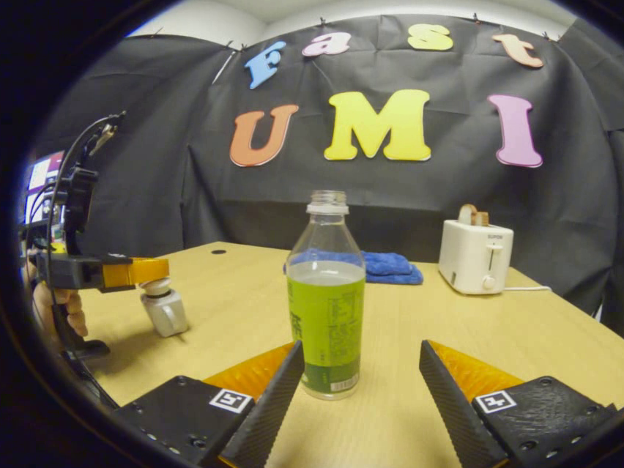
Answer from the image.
the depth at the spot at pixel column 264, row 130? Answer: approximately 889 millimetres
the depth at the spot at pixel column 524, row 96? Answer: approximately 402 millimetres
the depth at the spot at pixel column 402, row 360? Answer: approximately 216 millimetres
the depth at the spot at pixel column 543, row 289? Answer: approximately 330 millimetres
the depth at the spot at pixel column 400, row 370? Answer: approximately 199 millimetres
the depth at the spot at pixel column 268, row 230? Answer: approximately 869 millimetres
How far off is the spot at pixel column 347, row 330 from whoever took this picture? Answer: approximately 160 millimetres
